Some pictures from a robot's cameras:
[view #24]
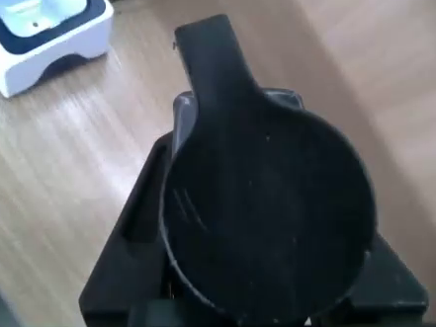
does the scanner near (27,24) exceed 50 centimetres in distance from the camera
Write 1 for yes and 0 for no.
0
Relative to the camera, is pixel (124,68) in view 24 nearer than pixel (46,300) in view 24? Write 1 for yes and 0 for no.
0
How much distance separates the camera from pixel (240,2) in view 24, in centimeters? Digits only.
43.8
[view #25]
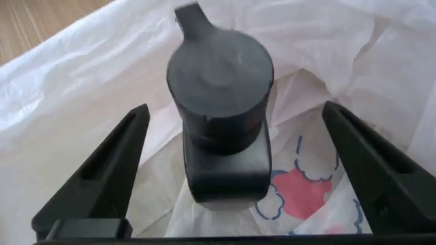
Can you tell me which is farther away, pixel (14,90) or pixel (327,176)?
pixel (327,176)
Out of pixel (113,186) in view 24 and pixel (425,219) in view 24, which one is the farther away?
pixel (425,219) in view 24
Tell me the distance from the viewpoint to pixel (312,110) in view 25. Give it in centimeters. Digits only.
17.8
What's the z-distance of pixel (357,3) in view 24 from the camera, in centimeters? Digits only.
39.3
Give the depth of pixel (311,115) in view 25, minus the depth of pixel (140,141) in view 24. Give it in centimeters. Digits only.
-15.2
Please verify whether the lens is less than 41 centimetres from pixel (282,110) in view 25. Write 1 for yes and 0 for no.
1
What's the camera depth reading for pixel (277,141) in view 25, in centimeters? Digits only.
17.9
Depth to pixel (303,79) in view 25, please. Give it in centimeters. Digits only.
17.8
